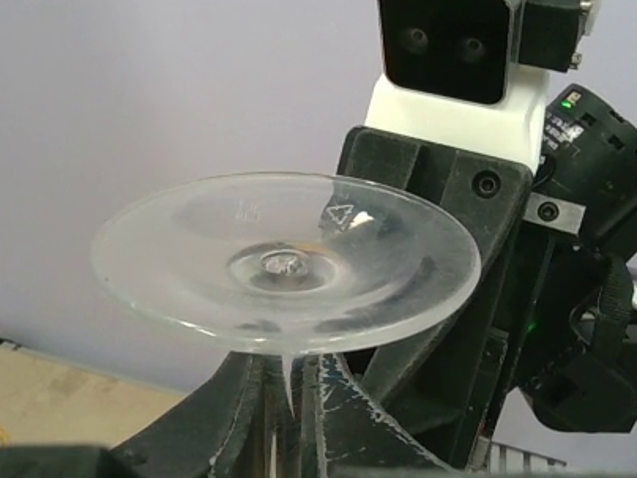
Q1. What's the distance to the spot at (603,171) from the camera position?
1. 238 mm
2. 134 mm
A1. 1. 238 mm

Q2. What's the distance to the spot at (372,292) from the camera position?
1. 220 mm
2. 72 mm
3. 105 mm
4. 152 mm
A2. 3. 105 mm

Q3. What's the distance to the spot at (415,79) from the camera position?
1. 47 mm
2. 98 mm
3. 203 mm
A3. 3. 203 mm

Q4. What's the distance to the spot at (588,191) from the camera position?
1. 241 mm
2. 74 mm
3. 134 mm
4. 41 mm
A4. 1. 241 mm

